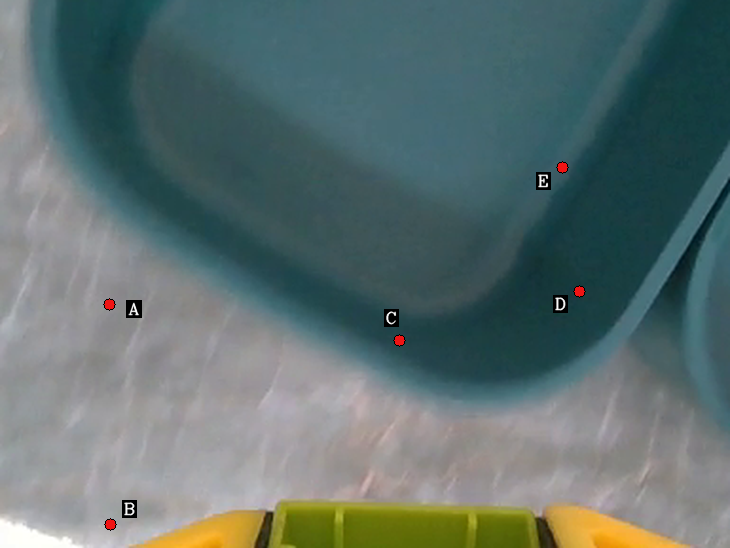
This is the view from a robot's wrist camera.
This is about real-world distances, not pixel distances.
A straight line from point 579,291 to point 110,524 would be 6 in long.
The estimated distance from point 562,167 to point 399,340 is 4 in.
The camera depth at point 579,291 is 9 in.
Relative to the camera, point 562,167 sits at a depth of 10 in.
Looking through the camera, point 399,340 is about 8 in away.
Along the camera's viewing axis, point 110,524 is 9 in out.
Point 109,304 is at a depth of 9 in.
